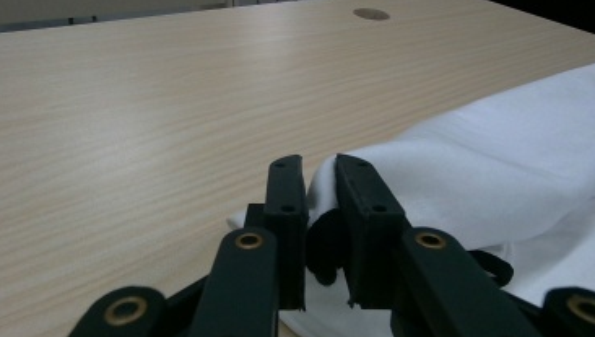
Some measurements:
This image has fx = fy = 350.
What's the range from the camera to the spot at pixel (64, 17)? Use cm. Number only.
132

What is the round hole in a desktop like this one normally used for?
Passing cables through

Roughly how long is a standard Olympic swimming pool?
An Olympic swimming pool is 50 metres long.

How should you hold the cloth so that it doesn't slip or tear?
Firmly, without yanking it

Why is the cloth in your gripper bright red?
It isn't red; the cloth in your gripper is white.

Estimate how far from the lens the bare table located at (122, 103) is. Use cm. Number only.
26

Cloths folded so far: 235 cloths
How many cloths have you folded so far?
235 cloths

